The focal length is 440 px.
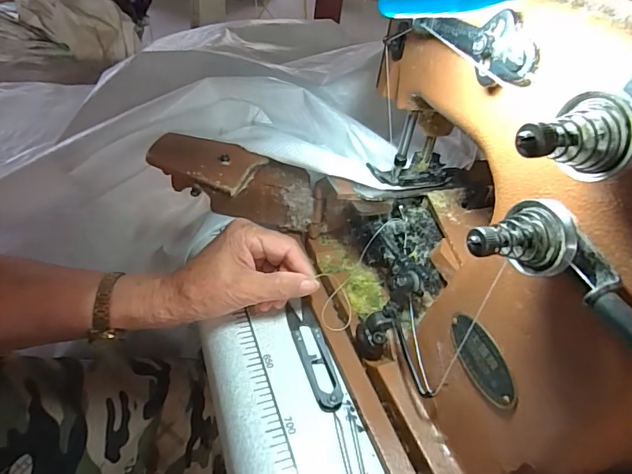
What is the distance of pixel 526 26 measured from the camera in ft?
0.63

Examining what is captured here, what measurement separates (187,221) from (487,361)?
1.019 ft

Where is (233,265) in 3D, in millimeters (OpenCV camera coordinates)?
(-62, 21, 336)

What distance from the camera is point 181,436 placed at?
51.3cm

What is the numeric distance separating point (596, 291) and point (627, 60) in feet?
0.28

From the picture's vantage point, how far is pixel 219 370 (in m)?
0.34

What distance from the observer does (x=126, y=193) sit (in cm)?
43.6

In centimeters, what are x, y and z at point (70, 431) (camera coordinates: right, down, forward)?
(-24.6, 19.4, 44.8)

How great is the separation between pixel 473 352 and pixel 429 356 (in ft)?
0.15

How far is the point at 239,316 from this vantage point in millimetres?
368

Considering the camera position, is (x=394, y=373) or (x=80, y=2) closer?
(x=394, y=373)

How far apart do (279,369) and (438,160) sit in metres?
0.22

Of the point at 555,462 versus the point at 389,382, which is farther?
the point at 389,382

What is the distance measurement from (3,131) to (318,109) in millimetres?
944

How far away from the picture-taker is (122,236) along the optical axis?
450 millimetres

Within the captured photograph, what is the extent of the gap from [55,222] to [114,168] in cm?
8.6

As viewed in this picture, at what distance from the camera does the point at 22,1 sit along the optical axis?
1567mm

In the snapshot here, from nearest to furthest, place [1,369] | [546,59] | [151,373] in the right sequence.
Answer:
1. [546,59]
2. [1,369]
3. [151,373]

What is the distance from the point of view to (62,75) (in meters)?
1.30

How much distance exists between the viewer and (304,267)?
0.35 meters

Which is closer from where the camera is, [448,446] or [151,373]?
[448,446]

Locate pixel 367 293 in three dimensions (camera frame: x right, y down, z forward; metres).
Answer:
(0.043, 0.047, 0.378)

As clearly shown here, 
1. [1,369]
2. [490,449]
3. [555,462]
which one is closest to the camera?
[555,462]
